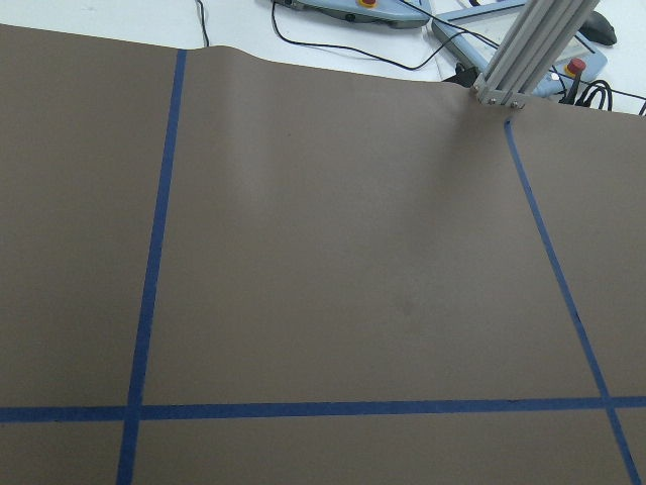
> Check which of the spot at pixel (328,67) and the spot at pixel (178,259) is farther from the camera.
Comparing the spot at pixel (178,259) and the spot at pixel (328,67), the more distant object is the spot at pixel (328,67).
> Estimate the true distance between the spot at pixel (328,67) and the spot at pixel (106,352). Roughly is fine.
In the real scene, the spot at pixel (328,67) and the spot at pixel (106,352) are separated by 562 millimeters, point to point.
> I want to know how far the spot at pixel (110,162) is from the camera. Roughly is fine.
The spot at pixel (110,162) sits 433 millimeters from the camera.
